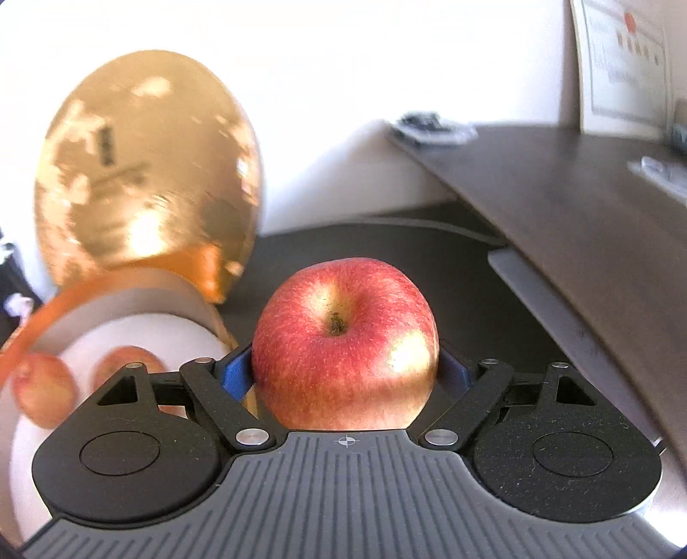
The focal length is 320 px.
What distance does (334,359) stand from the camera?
0.10 metres

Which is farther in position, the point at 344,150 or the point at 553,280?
the point at 344,150

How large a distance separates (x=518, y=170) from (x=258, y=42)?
0.34 metres

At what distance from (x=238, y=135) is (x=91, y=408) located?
0.30m

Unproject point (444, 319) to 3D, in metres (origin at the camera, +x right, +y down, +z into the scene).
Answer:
(0.093, 0.047, 0.310)

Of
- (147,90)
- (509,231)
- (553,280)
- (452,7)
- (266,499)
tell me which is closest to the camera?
(266,499)

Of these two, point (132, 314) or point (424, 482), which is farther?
point (132, 314)

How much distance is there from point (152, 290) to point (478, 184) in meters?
0.35

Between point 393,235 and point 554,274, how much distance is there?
0.30 m

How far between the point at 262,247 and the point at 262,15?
12.86 inches

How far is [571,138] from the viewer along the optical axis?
374 millimetres

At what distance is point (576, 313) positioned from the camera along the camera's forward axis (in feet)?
0.44

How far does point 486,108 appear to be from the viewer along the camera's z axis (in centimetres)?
41.7

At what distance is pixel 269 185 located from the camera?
1.432 ft

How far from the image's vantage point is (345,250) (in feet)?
1.38

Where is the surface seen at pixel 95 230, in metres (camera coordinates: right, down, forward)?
(-0.319, -0.052, 0.304)

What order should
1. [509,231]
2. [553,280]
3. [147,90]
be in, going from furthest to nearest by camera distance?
[147,90], [509,231], [553,280]

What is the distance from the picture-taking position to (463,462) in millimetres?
50

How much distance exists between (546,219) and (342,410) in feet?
0.64

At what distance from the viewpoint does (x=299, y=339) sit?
107 millimetres

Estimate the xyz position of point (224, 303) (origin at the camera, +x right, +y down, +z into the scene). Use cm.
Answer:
(-15.2, 3.7, 36.3)

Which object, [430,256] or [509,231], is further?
[430,256]

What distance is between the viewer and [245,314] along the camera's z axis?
0.34 meters
